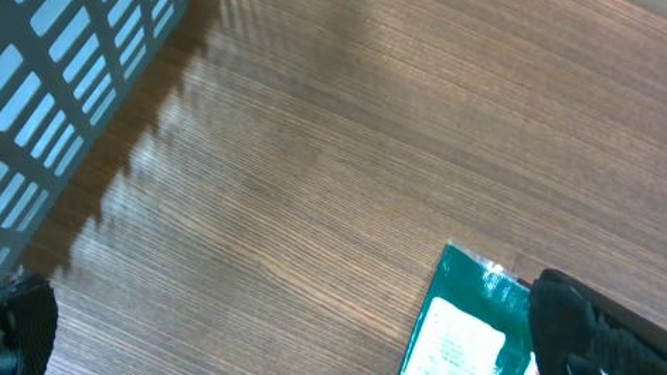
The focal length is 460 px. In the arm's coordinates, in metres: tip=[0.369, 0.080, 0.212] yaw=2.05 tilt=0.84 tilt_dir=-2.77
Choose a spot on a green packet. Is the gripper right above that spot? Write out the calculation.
Green packet: pixel (469, 345)
Where the gripper would land: (256, 309)
Error right in the image ~ 0.141 m
Error up in the image ~ -0.022 m
Image right, in the arm's axes = (cos(yaw), sin(yaw)) = (cos(2.05), sin(2.05)) = (-0.461, 0.887)
Image up, in the arm's axes = (-sin(yaw), cos(yaw)) = (-0.887, -0.461)
Move = error right * image right + error up * image up = 0.141 * (-0.461, 0.887) + (-0.022) * (-0.887, -0.461) = (-0.045, 0.135) m
Target = tip + move = (0.369, 0.080) + (-0.045, 0.135) = (0.324, 0.215) m
Distance to move = sqrt((-0.045)**2 + 0.135**2) = 0.142 m
Lined up (within 0.02 m)? 0.142 >= 0.02, so no
